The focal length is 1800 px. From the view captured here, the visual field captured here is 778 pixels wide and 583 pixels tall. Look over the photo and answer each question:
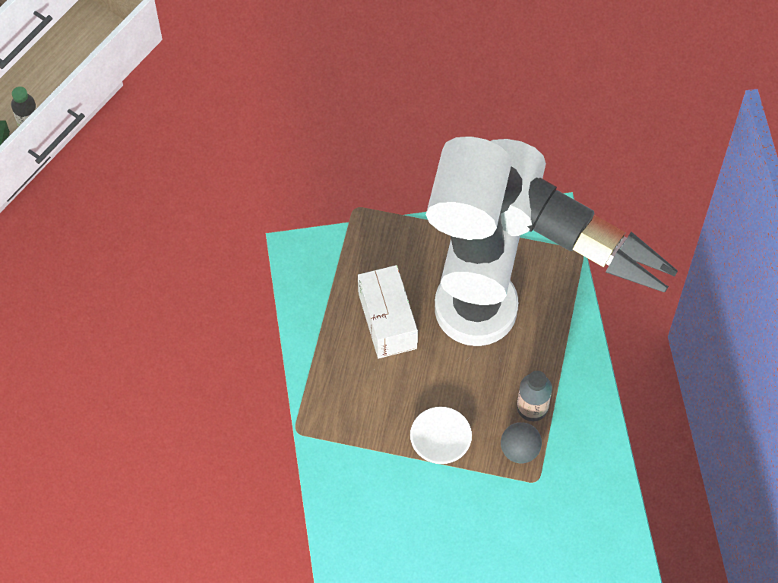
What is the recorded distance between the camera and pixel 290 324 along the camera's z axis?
3.07 metres

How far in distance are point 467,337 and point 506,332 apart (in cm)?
7.2

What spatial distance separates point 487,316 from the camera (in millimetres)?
3018

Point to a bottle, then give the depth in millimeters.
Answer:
(534, 396), 2908 millimeters

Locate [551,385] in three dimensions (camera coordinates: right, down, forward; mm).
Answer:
(263, 152, 2926)

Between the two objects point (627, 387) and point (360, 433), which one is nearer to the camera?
point (360, 433)

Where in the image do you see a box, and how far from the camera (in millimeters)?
(387,311), 2995 millimeters

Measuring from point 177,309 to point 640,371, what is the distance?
99.5 centimetres

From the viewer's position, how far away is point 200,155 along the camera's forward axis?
4.04 metres

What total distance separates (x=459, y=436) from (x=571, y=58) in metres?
1.46

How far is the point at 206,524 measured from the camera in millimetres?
3651

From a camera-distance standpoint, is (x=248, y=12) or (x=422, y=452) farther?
(x=248, y=12)

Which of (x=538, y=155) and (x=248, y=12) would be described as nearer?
(x=538, y=155)

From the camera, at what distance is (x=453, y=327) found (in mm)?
3024

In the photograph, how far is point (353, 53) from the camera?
416.8 cm

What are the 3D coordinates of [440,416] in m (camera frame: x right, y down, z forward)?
(0.084, 0.206, 2.972)

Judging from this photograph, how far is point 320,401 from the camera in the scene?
300.1cm

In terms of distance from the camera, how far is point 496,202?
268.2 cm

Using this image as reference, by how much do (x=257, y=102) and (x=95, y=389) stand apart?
0.78 meters
